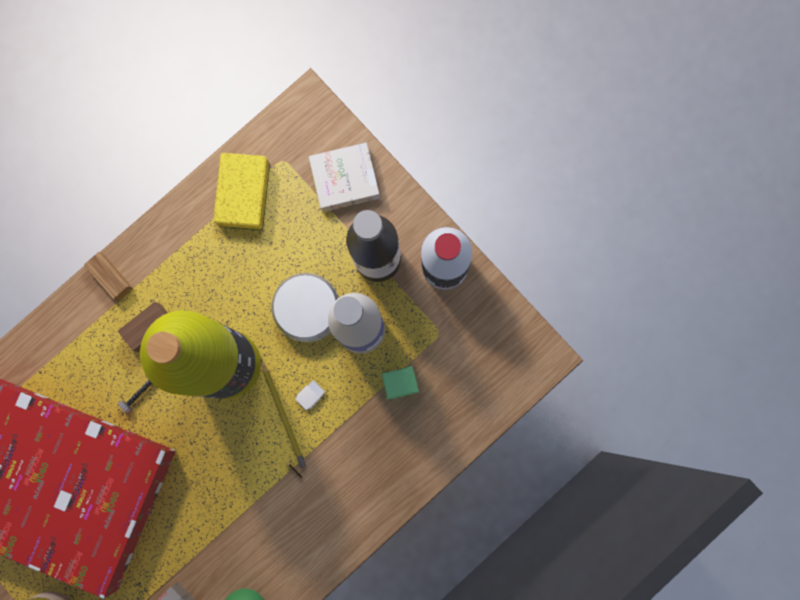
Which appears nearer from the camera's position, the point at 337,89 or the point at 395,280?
the point at 395,280

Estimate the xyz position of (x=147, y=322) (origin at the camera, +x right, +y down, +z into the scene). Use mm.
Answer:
(-314, 28, 1230)

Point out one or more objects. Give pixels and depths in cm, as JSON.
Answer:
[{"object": "pencil", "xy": [283, 415], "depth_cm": 124.0}]

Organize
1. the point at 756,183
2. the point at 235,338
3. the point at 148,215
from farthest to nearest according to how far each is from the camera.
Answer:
the point at 756,183
the point at 148,215
the point at 235,338

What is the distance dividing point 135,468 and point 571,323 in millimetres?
987

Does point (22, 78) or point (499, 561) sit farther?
point (22, 78)

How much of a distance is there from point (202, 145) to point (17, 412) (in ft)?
2.938

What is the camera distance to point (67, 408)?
48.40 inches

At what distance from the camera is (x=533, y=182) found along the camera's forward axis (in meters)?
1.949

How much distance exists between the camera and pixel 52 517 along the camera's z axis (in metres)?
1.185

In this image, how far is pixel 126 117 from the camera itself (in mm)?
1985

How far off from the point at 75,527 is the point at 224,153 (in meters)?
0.494

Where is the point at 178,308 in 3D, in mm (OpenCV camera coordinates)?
(-284, 11, 1267)

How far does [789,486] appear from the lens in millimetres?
1868

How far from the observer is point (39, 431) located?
1.198 metres

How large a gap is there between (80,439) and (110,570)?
160mm

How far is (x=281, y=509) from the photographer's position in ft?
4.052

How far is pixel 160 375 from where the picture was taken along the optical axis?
0.995 meters
